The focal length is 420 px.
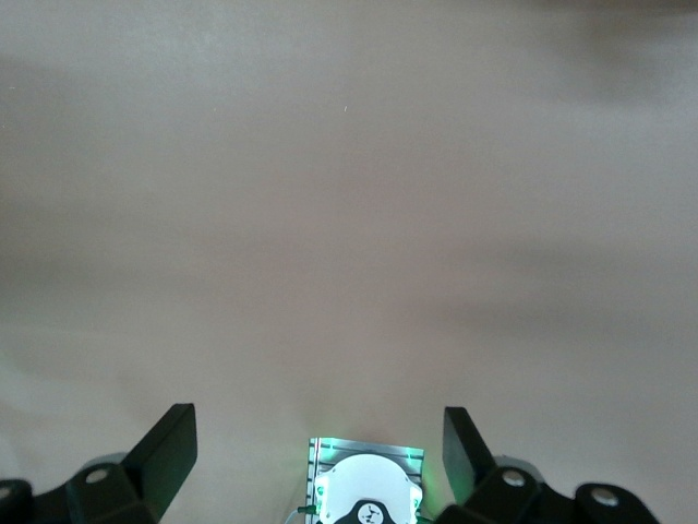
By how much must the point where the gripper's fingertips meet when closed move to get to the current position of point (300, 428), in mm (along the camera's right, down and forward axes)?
(-76, 218, 546)

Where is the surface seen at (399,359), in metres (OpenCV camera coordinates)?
(0.074, 0.149, 0.655)

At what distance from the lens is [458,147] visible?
549 millimetres

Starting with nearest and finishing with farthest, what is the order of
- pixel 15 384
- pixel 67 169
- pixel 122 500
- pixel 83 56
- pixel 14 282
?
pixel 122 500 < pixel 83 56 < pixel 67 169 < pixel 14 282 < pixel 15 384

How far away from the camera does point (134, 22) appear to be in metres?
0.53

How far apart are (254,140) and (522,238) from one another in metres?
0.39

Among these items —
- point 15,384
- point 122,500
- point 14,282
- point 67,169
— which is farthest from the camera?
point 15,384

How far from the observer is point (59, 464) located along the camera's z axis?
2.523 feet

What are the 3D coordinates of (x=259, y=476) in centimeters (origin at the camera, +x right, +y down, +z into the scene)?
(-16.6, 38.0, 74.8)

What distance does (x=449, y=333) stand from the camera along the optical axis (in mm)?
635

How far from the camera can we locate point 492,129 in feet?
1.77

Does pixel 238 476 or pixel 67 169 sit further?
pixel 238 476

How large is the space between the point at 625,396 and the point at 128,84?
2.790ft

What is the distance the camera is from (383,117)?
544mm

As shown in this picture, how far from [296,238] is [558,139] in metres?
0.37

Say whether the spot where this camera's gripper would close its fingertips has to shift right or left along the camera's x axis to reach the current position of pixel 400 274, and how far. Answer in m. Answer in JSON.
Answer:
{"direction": "right", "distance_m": 0.081}

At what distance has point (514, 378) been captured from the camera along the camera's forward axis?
65.1 centimetres

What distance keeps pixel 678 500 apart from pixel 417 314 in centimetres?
55.5

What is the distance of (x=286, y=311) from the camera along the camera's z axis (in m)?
0.64

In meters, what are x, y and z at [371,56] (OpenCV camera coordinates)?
(0.024, -0.257, 0.521)

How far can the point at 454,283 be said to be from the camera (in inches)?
23.99

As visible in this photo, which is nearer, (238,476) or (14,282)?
(14,282)

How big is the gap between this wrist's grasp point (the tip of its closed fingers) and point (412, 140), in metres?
0.45

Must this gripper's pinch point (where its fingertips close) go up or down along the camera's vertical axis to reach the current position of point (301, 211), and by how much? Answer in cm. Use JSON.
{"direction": "up", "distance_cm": 13.3}

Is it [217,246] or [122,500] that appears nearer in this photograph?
[122,500]

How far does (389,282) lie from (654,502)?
0.60 metres

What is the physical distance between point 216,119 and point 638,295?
2.083ft
